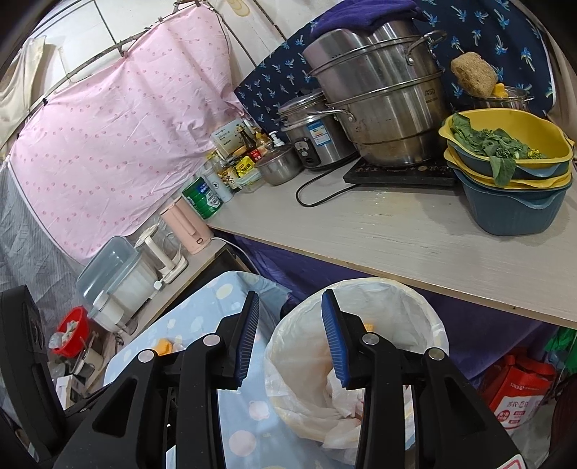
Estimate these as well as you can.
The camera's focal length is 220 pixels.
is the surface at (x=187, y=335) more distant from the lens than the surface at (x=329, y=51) Yes
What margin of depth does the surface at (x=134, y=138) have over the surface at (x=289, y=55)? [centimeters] Around 13.0 cm
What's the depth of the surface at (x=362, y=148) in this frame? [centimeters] Around 45.1 cm
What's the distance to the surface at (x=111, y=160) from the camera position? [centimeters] Around 75.9 cm
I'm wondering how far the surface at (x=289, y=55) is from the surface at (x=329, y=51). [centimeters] Around 56.7 cm
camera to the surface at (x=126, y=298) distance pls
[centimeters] Around 73.5 cm
